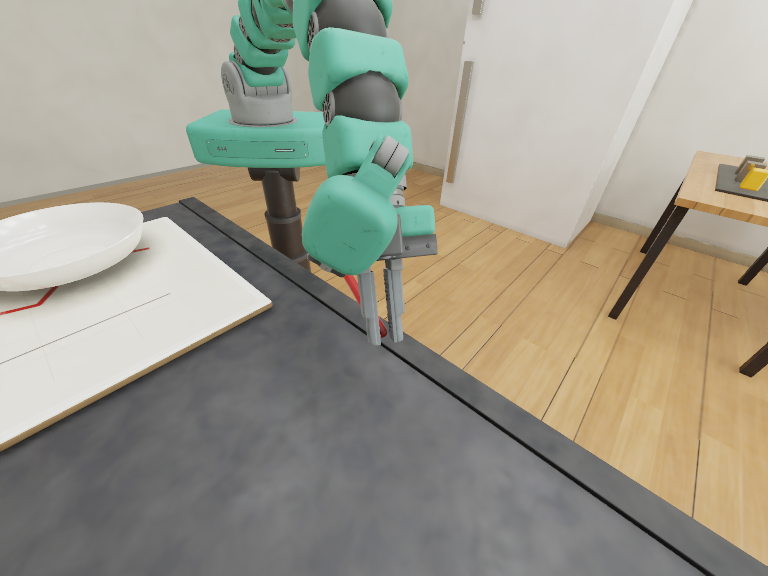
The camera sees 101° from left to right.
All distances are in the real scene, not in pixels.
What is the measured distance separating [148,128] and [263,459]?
14.457 feet

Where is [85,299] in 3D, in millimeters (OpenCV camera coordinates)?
(-466, 18, 492)

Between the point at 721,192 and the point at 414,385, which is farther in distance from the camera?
the point at 721,192

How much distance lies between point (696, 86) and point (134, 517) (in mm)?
3491

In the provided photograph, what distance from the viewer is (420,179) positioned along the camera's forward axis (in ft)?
12.350

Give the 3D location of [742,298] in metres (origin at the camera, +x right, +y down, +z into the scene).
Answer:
(2.379, 0.070, 2.090)

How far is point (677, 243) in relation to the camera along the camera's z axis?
2631 mm

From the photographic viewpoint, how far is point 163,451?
12.94 inches

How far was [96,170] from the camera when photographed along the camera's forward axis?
10.752ft

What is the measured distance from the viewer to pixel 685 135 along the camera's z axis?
2350 mm

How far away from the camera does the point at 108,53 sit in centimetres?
298.9

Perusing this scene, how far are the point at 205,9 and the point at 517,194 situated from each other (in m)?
3.815

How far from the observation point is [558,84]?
6.948ft

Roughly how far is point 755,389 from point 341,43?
2.319m

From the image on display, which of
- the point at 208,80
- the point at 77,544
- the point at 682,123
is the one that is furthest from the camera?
the point at 208,80

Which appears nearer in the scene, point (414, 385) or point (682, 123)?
point (414, 385)

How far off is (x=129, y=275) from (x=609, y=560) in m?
0.735

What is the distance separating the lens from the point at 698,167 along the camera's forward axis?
1.814 m

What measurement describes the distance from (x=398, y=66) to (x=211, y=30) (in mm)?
4592

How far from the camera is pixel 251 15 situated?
65.5cm

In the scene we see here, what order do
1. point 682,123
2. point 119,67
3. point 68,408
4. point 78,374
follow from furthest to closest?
point 119,67, point 682,123, point 78,374, point 68,408

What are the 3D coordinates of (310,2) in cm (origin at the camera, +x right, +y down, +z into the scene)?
(-6.3, -24.4, 27.0)
